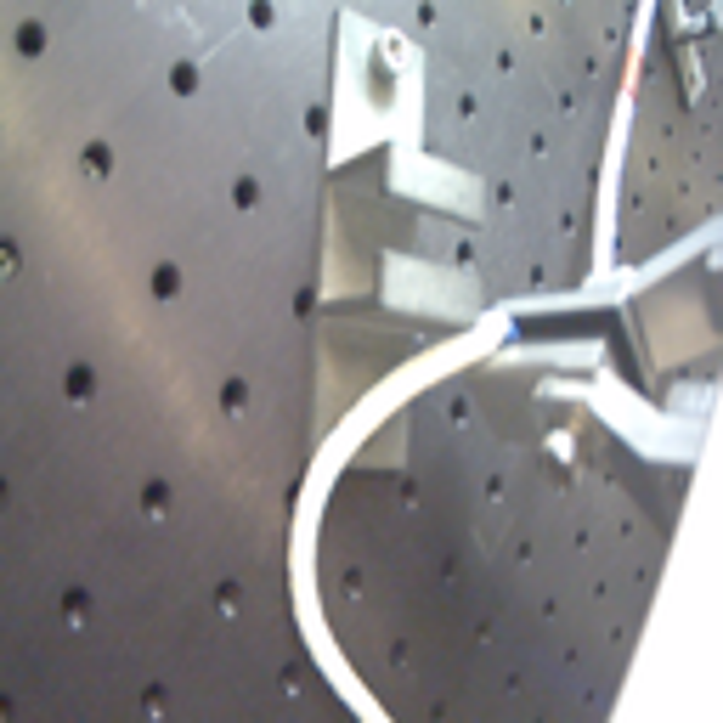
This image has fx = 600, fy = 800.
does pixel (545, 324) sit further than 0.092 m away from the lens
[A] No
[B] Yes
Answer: B
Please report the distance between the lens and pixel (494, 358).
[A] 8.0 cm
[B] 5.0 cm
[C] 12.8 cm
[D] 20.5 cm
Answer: C
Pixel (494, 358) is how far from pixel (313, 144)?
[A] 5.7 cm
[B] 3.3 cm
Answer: A
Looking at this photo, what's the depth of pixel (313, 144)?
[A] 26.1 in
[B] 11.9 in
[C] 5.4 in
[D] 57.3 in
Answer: C
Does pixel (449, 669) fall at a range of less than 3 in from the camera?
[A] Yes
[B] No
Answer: B
